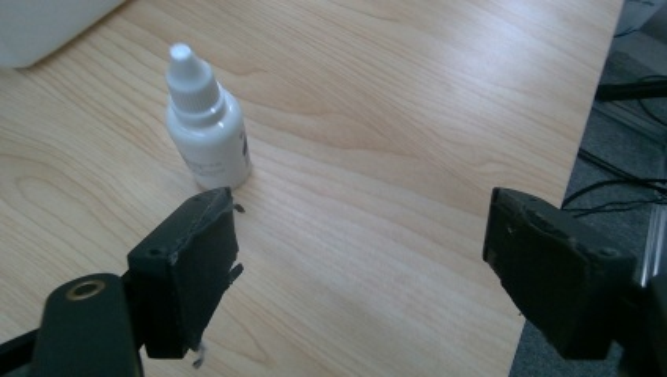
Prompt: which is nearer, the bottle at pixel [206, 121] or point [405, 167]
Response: bottle at pixel [206, 121]

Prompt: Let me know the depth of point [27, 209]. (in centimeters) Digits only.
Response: 16.2

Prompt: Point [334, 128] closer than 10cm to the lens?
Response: Nope.

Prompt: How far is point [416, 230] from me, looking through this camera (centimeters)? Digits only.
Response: 18.3

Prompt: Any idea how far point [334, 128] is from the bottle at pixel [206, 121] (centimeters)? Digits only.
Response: 8.9

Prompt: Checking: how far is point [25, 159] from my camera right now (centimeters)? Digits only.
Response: 17.2

